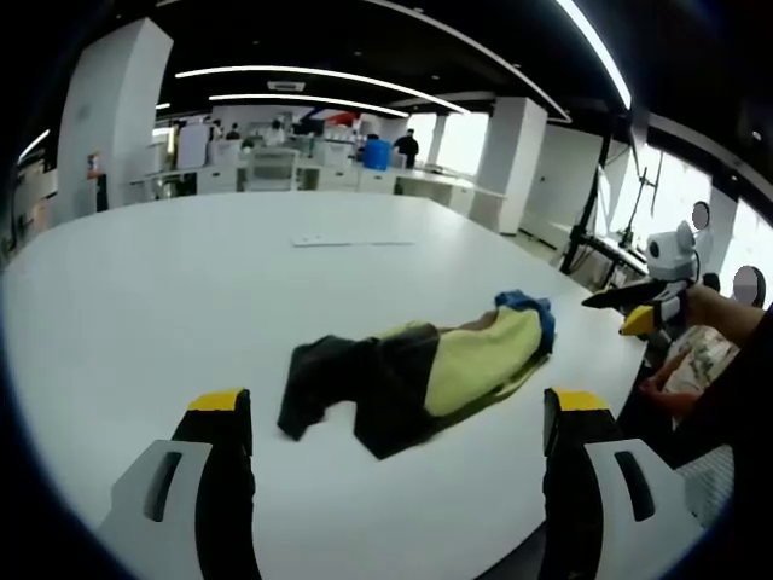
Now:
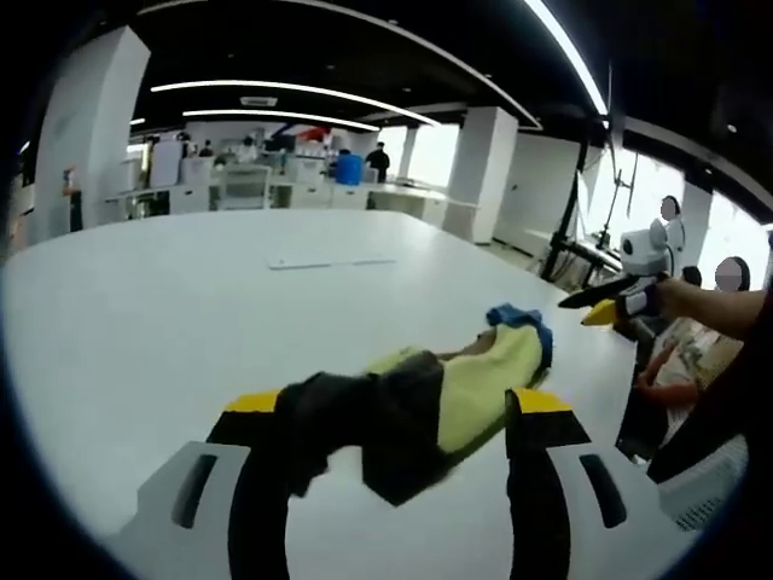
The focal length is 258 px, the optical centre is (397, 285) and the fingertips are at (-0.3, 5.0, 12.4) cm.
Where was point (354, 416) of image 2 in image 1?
[353, 374]
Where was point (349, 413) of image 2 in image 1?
[349, 372]
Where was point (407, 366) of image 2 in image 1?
[406, 334]
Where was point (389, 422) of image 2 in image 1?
[383, 382]
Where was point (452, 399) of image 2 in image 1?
[444, 367]
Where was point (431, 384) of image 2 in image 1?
[426, 352]
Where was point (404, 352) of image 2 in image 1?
[408, 324]
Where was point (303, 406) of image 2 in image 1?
[308, 361]
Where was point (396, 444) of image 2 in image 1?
[388, 402]
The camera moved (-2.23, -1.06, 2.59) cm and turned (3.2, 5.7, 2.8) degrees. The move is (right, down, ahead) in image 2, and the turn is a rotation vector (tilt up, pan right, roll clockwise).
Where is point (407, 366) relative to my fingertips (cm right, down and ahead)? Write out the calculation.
In image 1: (406, 334)
Lens distortion: small
Corrected for the turn = (406, 334) rotated by (-3.2, -5.7, -2.8) degrees = (383, 349)
Disparity in x = 383 - 407 = -24 px
Pixels from centre = 383 - 397 = -14 px
Depth = (focal length * move right - pixels from centre * move ahead) / disparity = (258 * (-2.23) - (-14) * 2.59) / (-24) = (-575.34 - (-36.26)) / (-24) = -539.08 / (-24) = 22.5 cm
Right of the camera ≈ 0.9 cm
Down from the camera ≈ 7.3 cm
Offset = (right, down, depth) - fingertips = (0.9, 7.3, 22.5) - (-0.3, 5.0, 12.4) = (1.2, 2.3, 10.1) cm
Would closing now pinch that exact spot? no
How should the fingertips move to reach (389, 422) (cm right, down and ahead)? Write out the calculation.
In image 1: (383, 382)
Lens distortion: small
Corrected for the turn = (383, 382) rotated by (-3.2, -5.7, -2.8) degrees = (362, 401)
Disparity in x = 362 - 389 = -27 px
Pixels from centre = 362 - 397 = -35 px
Depth = (focal length * move right - pixels from centre * move ahead) / disparity = (258 * (-2.23) - (-35) * 2.59) / (-27) = (-575.34 - (-90.65)) / (-27) = -484.69 / (-27) = 18.0 cm
Right of the camera ≈ -0.6 cm
Down from the camera ≈ 10.7 cm
Offset = (right, down, depth) - fingertips = (-0.6, 10.7, 18.0) - (-0.3, 5.0, 12.4) = (-0.3, 5.7, 5.6) cm
Would closing now pinch that exact spot? no
